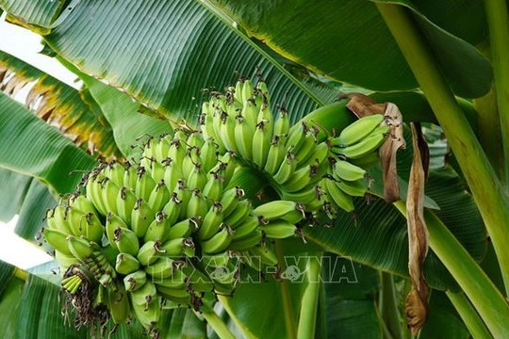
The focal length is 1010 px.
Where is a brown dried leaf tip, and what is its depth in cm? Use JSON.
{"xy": [417, 236], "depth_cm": 203.8}
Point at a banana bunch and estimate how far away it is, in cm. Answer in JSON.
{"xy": [294, 147], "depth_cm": 196.1}
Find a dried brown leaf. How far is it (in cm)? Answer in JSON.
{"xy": [391, 153], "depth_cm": 199.4}
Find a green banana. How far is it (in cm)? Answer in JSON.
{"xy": [361, 147], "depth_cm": 199.6}
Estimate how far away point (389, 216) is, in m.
2.713
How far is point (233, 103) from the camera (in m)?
2.037
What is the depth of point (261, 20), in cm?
245.9
